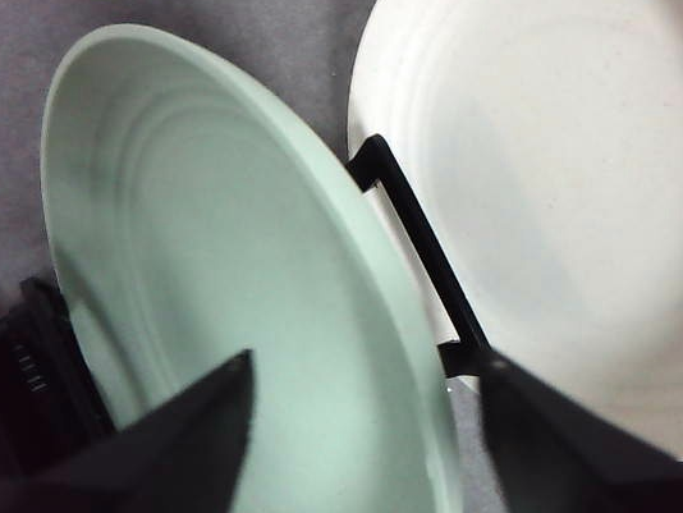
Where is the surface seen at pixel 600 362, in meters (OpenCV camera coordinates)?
(0.099, 0.041, 0.220)

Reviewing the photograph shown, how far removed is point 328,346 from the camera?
169mm

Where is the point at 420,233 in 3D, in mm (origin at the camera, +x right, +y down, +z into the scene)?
(31, -9, 227)

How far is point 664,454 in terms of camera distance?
0.084 meters

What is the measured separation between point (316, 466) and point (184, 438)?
0.108 metres

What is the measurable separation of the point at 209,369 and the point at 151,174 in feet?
0.269

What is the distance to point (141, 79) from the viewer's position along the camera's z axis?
170 millimetres

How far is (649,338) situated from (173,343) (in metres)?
0.183

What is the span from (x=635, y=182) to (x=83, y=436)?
242 millimetres

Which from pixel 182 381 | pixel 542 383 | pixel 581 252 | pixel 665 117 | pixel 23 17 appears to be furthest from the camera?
pixel 23 17

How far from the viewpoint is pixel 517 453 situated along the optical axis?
106mm

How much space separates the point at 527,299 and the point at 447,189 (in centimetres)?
5.9

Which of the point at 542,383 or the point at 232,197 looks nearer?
the point at 542,383

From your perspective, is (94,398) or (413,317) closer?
(413,317)

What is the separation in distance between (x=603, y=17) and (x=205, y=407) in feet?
0.545

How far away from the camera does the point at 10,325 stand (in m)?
0.257

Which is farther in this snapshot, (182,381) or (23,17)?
(23,17)

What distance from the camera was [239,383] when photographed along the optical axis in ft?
0.382

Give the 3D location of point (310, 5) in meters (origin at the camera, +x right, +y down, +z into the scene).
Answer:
(-0.017, -0.140, 0.324)

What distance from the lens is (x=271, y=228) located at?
17.1 cm

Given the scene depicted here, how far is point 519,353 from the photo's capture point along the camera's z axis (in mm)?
251

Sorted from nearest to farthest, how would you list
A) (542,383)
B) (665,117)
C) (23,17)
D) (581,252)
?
(542,383) → (665,117) → (581,252) → (23,17)

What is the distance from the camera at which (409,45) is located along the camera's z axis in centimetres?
23.1
